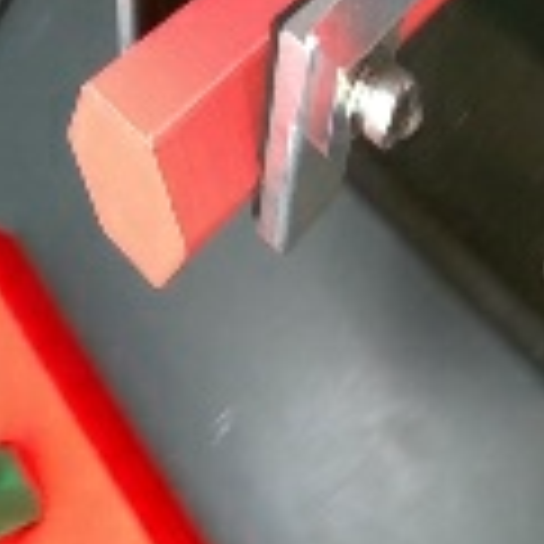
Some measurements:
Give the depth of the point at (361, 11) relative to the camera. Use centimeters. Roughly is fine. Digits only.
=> 12
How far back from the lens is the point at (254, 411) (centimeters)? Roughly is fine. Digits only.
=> 33
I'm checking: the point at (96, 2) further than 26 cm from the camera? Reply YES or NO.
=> YES.
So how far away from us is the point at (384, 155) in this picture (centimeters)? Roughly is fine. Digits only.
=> 32
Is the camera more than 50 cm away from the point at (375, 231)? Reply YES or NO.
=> NO.
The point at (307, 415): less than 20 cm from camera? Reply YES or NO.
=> NO.
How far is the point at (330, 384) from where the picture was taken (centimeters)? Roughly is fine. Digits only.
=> 32
